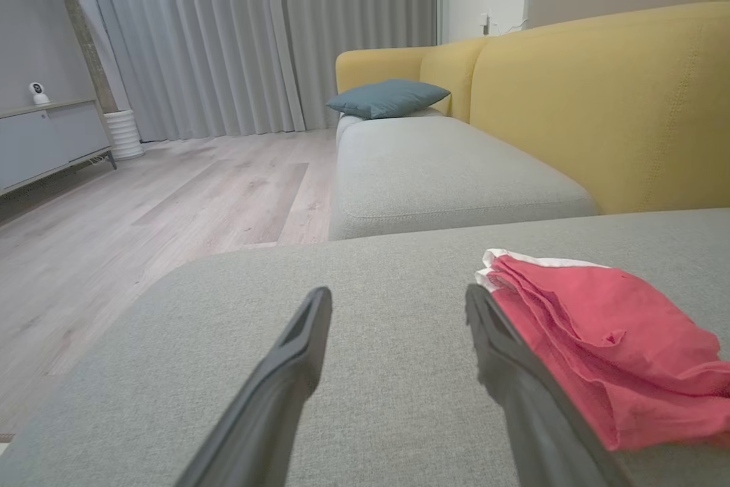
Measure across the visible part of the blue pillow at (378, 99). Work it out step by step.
Physical size ~ 63.9 cm
Edges: (327, 103), (449, 94)
Size in the image = sqrt((449 - 327)**2 + (103 - 94)**2) = 122 px
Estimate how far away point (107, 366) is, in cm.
30.5
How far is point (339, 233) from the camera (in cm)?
68.7
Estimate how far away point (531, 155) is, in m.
1.021
